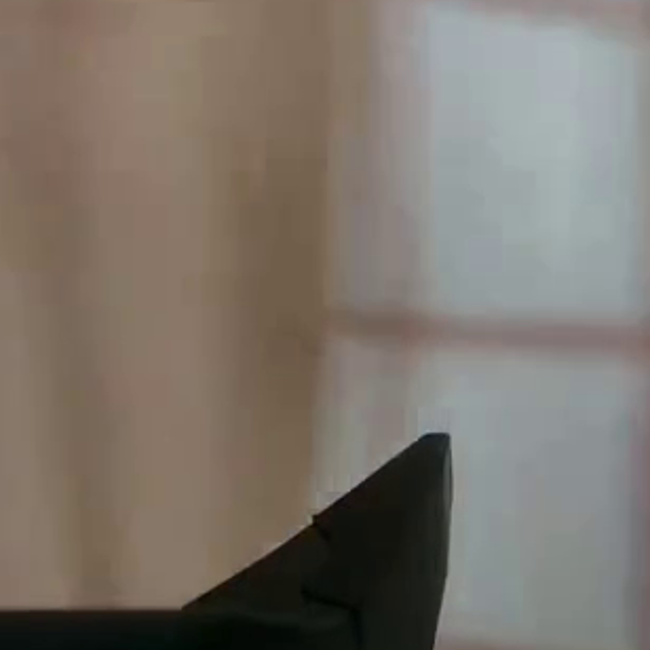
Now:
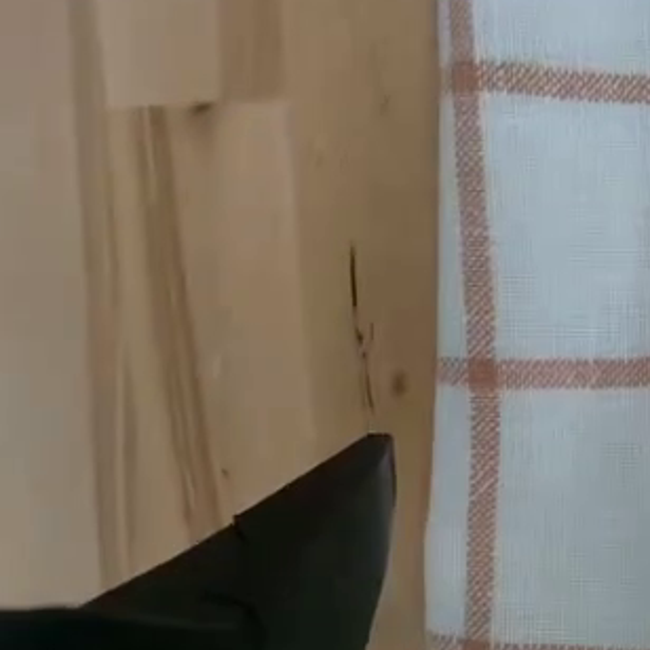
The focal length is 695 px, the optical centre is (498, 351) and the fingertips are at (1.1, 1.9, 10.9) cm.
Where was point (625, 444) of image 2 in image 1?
[551, 423]
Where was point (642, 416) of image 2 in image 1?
[572, 392]
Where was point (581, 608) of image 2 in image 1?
[499, 605]
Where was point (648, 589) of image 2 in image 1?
[569, 588]
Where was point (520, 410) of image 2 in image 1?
[434, 380]
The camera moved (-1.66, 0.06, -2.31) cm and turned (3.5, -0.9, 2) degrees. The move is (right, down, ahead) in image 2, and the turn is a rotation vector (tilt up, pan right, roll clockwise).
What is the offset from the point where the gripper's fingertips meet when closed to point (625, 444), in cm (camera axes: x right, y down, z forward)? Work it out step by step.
Match in image 1: (551, 423)
Lens distortion: small
With the camera's turn undone = (551, 423) rotated by (-3.5, 0.9, -2) degrees = (566, 464)
Parallax in x = 566 − 625 = -59 px
Pixels from centre = 566 − 498 = 68 px
Depth = (focal length × move right − pixels from centre × move ahead) ÷ parallax = (695 × (-1.66) − 68 × (-2.31)) ÷ (-59) = (-1153.7 − (-157.08)) ÷ (-59) = -996.62 ÷ (-59) = 16.9 cm
Right of the camera = (x − centre x) × depth ÷ focal length = (625 − 498) × 16.9 ÷ 695 = 3.1 cm
Down from the camera = (y − centre y) × depth ÷ focal length = (444 − 351) × 16.9 ÷ 695 = 2.3 cm
Offset = (right, down, depth) − fingertips = (3.1, 2.3, 16.9) − (1.1, 1.9, 10.9) = (2.0, 0.4, 6.0) cm
Between the fingers? no
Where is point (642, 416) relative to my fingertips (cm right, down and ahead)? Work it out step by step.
Match in image 1: (572, 392)
Lens distortion: small
With the camera's turn undone = (572, 392) rotated by (-3.5, 0.9, -2) degrees = (586, 432)
Parallax in x = 586 − 642 = -56 px
Pixels from centre = 586 − 498 = 88 px
Depth = (focal length × move right − pixels from centre × move ahead) ÷ parallax = (695 × (-1.66) − 88 × (-2.31)) ÷ (-56) = (-1153.7 − (-203.28)) ÷ (-56) = -950.42 ÷ (-56) = 17.0 cm
Right of the camera = (x − centre x) × depth ÷ focal length = (642 − 498) × 17.0 ÷ 695 = 3.5 cm
Down from the camera = (y − centre y) × depth ÷ focal length = (416 − 351) × 17.0 ÷ 695 = 1.6 cm
Offset = (right, down, depth) − fingertips = (3.5, 1.6, 17.0) − (1.1, 1.9, 10.9) = (2.4, -0.3, 6.1) cm
Between the fingers? no
